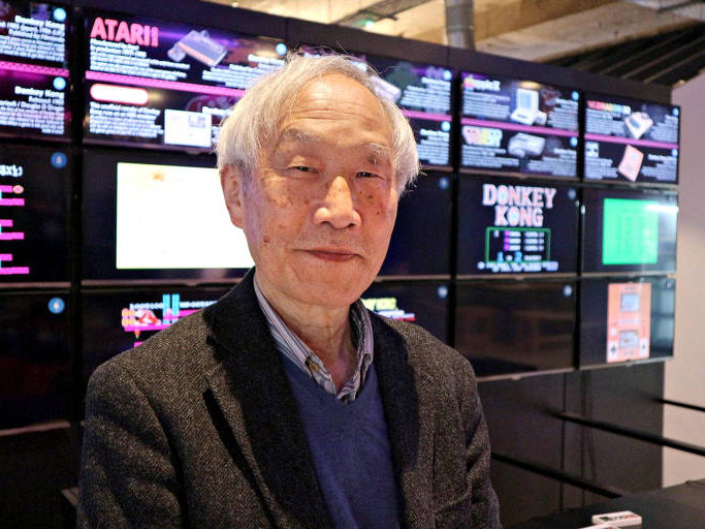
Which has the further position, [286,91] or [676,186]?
[676,186]

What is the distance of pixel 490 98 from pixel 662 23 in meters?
4.20

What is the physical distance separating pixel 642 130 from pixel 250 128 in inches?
144

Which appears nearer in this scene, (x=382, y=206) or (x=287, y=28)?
(x=382, y=206)

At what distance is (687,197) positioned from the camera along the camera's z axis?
5.15 metres

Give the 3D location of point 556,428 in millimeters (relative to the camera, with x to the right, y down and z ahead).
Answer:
(1163, 931, 4052)

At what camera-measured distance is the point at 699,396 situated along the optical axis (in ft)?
16.8

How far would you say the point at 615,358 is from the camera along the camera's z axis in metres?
4.23

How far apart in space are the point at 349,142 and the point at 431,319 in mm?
2381

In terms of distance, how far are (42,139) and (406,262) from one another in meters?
1.67

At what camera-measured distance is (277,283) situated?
1.23 metres

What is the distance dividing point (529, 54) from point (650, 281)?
4.56 m

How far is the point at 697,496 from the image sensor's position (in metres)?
2.62

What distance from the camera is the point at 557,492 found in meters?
4.05

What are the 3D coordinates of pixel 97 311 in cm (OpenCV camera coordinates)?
(-96, 18, 268)

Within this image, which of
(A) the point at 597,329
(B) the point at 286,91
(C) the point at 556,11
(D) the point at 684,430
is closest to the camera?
(B) the point at 286,91

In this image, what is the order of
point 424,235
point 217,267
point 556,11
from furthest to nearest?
point 556,11, point 424,235, point 217,267

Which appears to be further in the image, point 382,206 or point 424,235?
point 424,235

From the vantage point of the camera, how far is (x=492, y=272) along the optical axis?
12.1 ft

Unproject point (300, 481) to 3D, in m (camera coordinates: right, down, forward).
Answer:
(-0.08, 0.34, 1.11)

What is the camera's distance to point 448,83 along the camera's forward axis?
139 inches

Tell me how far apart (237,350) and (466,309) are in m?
2.55

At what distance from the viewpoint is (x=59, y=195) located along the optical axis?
102 inches
